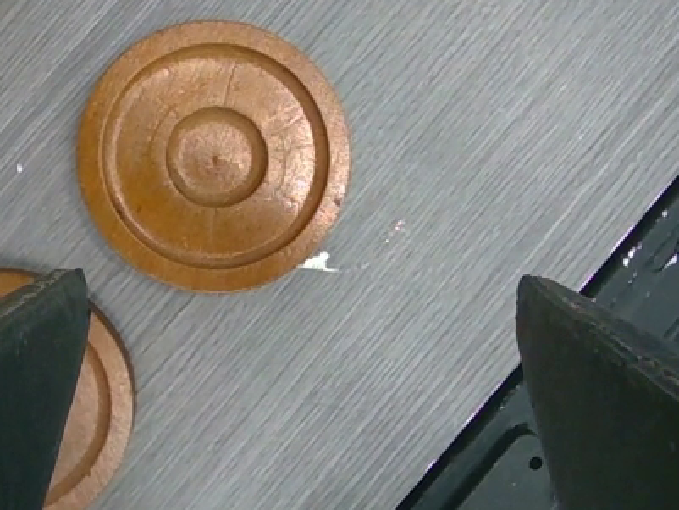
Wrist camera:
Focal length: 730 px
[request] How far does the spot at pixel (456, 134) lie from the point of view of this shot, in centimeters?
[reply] Roughly 31.8 cm from the viewpoint.
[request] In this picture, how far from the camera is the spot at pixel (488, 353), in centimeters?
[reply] I'd estimate 33.3 cm.
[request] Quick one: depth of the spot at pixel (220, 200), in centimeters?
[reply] 29.7 cm.
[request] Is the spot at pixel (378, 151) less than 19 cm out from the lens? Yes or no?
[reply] No
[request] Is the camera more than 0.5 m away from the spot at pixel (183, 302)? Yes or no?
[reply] No
